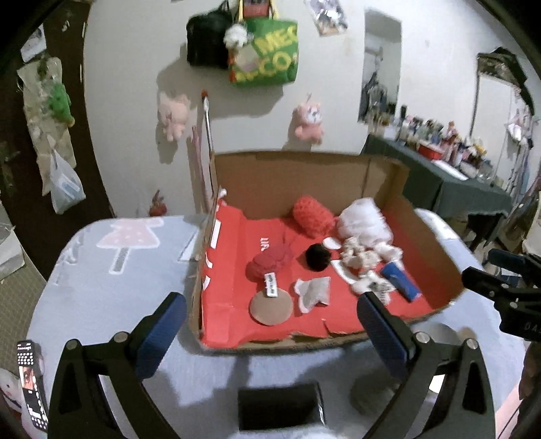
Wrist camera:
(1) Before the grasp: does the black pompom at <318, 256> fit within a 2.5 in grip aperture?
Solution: Yep.
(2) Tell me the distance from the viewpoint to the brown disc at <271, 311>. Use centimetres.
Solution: About 24.2 cm.
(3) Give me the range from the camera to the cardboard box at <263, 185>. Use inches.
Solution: About 14.2 in.
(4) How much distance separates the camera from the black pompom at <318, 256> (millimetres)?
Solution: About 291 mm.
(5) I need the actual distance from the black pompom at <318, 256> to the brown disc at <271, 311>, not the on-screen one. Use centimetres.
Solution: About 10.4 cm.
